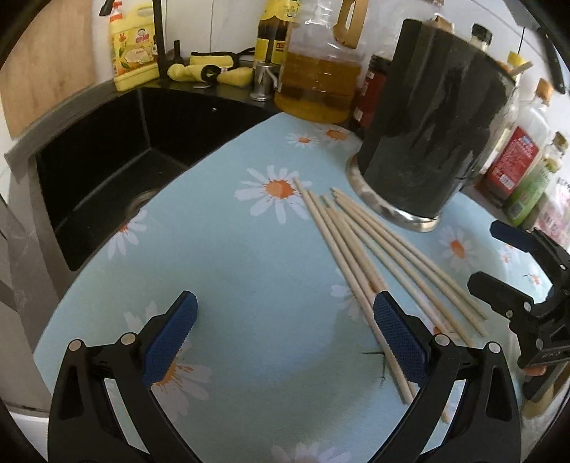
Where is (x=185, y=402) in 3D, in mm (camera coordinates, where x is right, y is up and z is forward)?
(-51, -89, 79)

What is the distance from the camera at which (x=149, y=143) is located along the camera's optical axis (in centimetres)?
47.5

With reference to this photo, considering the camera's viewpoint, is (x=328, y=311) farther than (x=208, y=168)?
No

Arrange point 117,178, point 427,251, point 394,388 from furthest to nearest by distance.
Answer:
point 117,178 > point 427,251 > point 394,388

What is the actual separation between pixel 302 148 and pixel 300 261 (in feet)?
0.449

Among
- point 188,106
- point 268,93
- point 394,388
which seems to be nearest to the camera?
point 394,388

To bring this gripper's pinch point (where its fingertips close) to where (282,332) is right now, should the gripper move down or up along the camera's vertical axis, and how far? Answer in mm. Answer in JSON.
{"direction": "down", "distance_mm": 21}

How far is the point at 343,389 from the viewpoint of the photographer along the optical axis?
0.094 metres

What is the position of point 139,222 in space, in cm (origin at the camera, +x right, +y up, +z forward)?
(-10.8, 0.7, 13.8)

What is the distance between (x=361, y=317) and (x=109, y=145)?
589mm

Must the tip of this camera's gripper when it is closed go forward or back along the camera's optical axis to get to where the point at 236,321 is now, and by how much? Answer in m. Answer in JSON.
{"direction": "back", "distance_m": 0.019}

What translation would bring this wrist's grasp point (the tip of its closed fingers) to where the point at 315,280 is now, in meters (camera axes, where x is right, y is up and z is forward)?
(0.019, 0.004, 0.004)

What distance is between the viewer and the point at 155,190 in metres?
0.416

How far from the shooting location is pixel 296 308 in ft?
0.399

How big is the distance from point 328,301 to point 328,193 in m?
0.095

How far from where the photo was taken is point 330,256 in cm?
14.7

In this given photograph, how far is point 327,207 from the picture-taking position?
0.174 metres

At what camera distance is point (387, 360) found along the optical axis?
0.106 meters

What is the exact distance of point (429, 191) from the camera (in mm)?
148

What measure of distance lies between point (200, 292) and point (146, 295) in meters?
0.036

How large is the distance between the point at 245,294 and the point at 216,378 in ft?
0.171

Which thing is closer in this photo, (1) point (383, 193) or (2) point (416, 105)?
(2) point (416, 105)

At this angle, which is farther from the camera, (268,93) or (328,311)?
(268,93)

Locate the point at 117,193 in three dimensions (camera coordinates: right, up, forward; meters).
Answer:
(-0.386, 0.087, 0.394)

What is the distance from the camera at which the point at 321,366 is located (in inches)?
4.02

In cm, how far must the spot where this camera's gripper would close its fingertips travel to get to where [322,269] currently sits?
2.9

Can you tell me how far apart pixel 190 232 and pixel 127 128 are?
1.575 ft
